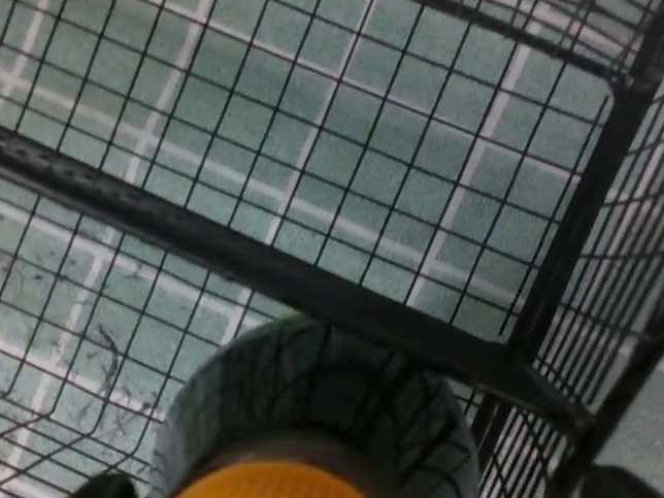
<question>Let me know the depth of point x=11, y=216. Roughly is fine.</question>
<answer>31 cm</answer>
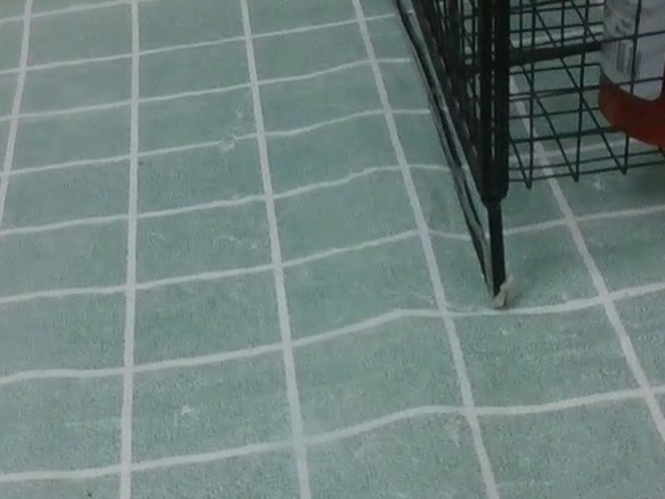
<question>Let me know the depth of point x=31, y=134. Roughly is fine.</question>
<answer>48 cm</answer>
